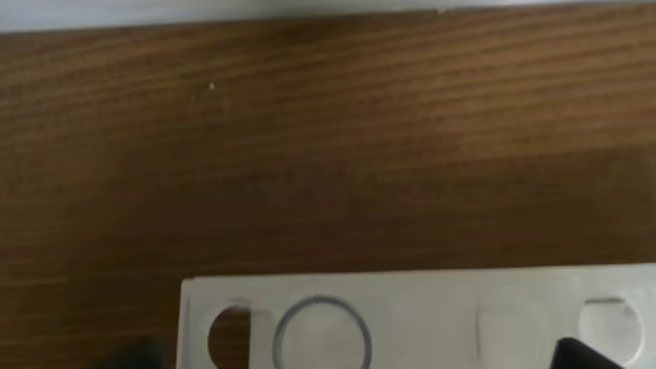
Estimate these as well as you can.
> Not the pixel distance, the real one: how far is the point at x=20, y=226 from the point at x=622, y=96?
approx 283 mm
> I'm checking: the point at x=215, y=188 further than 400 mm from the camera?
no
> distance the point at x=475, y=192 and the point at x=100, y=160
I get 171 mm.
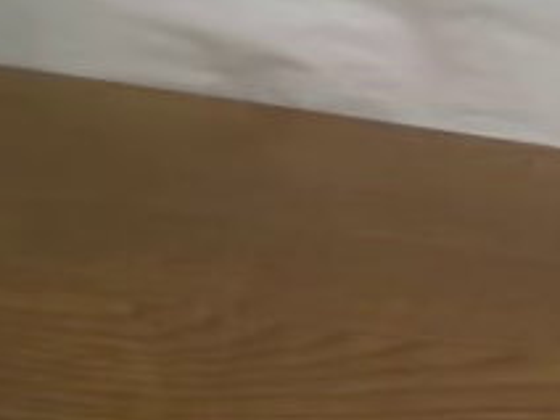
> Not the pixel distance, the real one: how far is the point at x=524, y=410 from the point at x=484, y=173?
approx 237 mm
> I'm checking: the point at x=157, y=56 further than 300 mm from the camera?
yes
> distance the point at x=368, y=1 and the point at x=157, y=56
I get 159 mm.
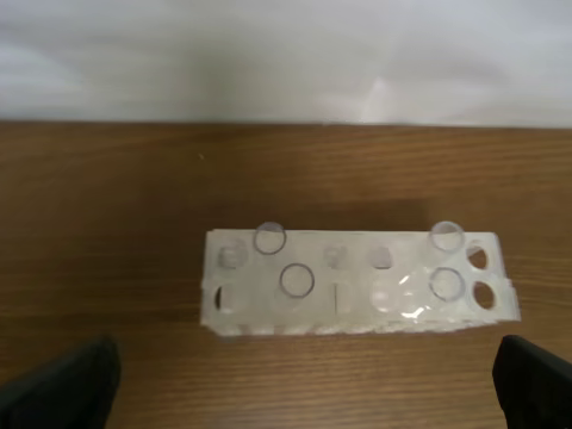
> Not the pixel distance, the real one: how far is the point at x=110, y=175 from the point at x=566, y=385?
approx 338 mm
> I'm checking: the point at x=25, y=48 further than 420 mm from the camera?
no
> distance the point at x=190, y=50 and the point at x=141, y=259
I get 163 mm.
